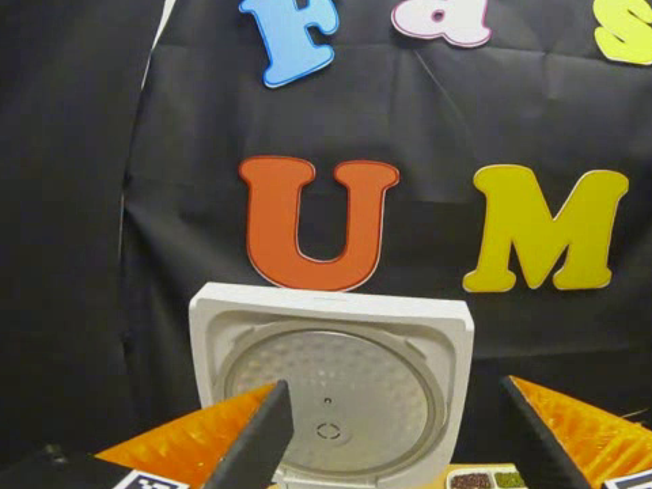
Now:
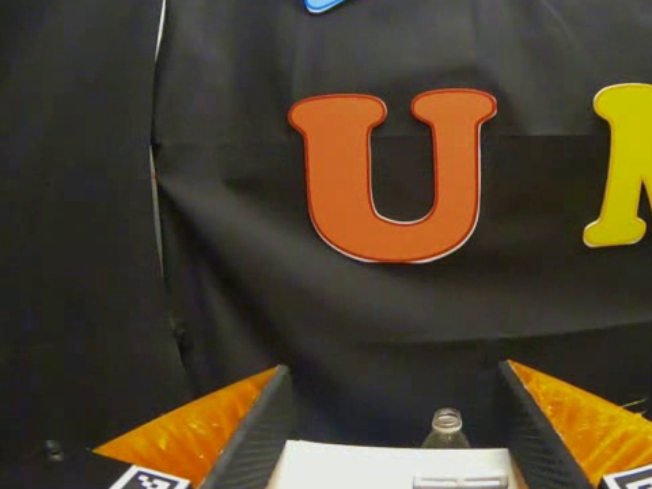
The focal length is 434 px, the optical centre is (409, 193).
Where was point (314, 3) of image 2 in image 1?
[270, 79]
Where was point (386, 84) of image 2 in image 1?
[318, 152]
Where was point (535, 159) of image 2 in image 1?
[427, 220]
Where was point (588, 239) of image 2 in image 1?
[467, 286]
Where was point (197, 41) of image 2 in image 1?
[173, 95]
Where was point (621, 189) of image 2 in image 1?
[494, 248]
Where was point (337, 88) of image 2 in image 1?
[279, 150]
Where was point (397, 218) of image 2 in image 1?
[315, 257]
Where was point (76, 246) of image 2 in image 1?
[54, 250]
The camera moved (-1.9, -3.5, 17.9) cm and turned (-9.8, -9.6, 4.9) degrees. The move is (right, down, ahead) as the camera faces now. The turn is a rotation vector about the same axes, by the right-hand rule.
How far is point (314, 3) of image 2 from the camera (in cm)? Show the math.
Match in image 1: (270, 79)
Lens distortion: too large to triangulate
Estimated depth ≈ 63.4 cm
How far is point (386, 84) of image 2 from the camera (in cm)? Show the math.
Match in image 1: (318, 152)
Lens distortion: too large to triangulate
Estimated depth ≈ 62.1 cm
